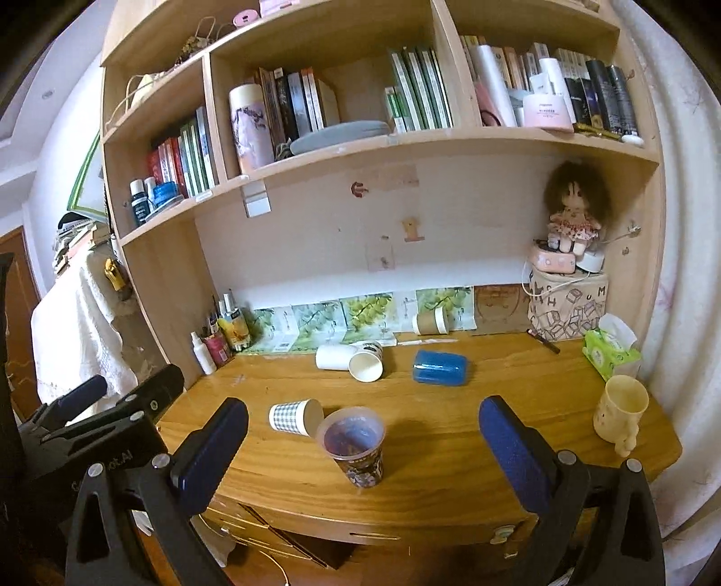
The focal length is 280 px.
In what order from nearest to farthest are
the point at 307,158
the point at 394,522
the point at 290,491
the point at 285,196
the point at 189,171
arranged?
the point at 394,522, the point at 307,158, the point at 290,491, the point at 189,171, the point at 285,196

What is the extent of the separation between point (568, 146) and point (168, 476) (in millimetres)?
541

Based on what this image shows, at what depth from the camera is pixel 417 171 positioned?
22.95 inches

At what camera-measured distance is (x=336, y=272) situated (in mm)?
738

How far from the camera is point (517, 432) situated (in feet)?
0.273

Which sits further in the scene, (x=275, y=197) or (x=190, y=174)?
(x=275, y=197)

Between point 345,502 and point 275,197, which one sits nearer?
point 345,502

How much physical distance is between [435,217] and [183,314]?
2.404ft

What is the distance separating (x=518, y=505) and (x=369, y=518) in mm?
209

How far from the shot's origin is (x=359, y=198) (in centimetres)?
63.8

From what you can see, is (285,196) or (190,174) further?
(285,196)

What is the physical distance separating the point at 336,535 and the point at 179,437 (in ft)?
1.346

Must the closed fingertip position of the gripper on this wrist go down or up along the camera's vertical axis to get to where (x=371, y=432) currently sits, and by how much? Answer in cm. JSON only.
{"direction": "down", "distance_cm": 12.6}

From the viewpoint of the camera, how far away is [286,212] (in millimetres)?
682

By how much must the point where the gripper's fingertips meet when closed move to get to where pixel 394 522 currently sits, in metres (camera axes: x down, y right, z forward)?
(0.241, 0.039, 0.173)

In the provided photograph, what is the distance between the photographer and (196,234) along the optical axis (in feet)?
2.419

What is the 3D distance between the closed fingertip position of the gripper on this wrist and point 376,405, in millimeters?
418

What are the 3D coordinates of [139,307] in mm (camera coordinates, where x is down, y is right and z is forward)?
(-28, -622, 583)

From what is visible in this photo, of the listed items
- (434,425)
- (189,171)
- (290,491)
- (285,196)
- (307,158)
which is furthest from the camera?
(285,196)

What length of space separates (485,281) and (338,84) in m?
0.630

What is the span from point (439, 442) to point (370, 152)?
1.517 feet

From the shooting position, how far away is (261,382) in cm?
65.2

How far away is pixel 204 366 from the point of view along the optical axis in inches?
28.13

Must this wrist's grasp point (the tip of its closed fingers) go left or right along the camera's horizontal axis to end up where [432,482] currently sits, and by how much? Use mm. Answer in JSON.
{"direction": "right", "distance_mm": 99}

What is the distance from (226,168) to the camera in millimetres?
366

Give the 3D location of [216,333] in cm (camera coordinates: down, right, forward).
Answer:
(4.7, -43.6, 73.5)

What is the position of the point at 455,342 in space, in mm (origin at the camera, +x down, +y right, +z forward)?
(61, 223, 659)
